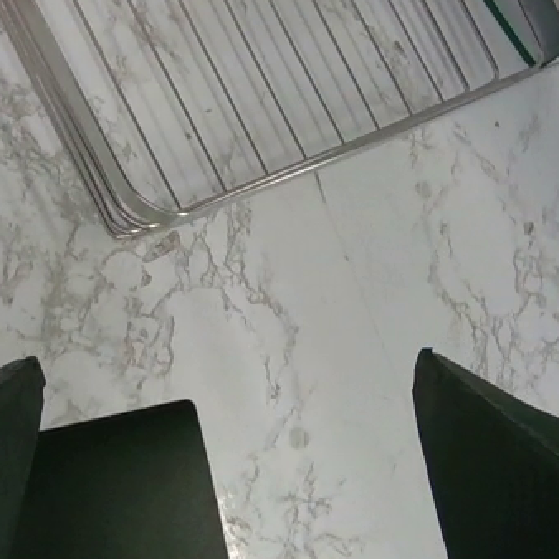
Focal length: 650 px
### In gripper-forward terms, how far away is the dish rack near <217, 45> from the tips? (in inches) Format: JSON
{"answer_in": 11.8}

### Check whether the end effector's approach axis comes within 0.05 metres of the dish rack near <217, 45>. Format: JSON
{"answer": false}

